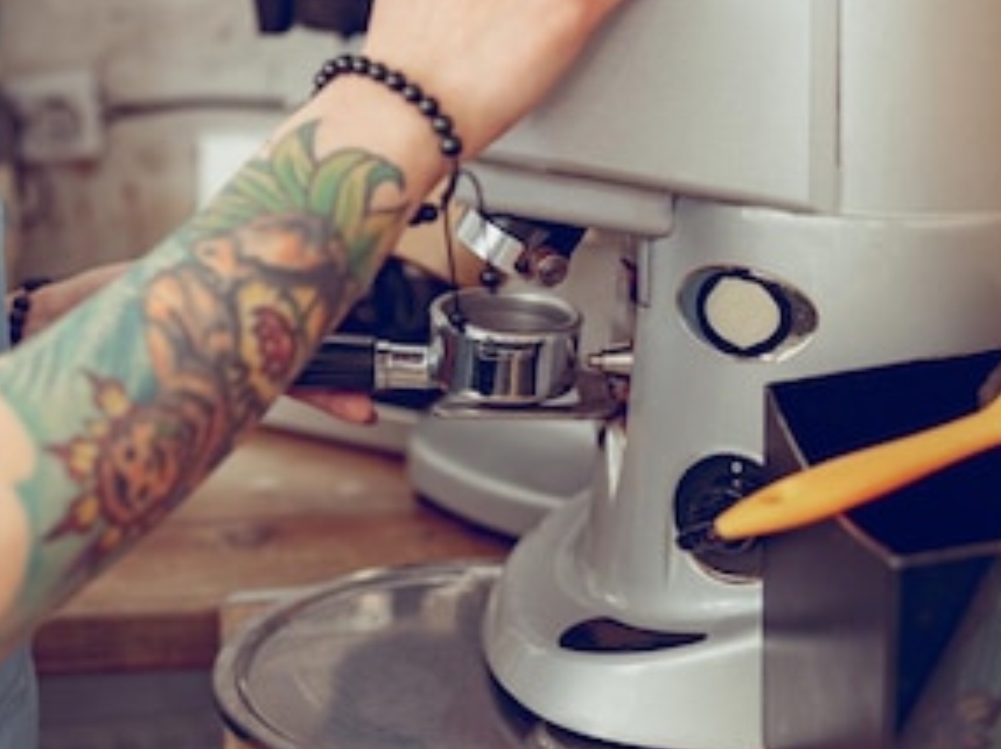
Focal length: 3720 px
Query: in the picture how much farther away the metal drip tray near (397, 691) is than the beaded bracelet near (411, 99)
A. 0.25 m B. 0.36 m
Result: A
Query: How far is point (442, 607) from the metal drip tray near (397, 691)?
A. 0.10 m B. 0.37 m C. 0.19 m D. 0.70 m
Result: A
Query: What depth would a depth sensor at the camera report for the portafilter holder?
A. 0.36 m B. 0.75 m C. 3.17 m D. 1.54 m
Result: D
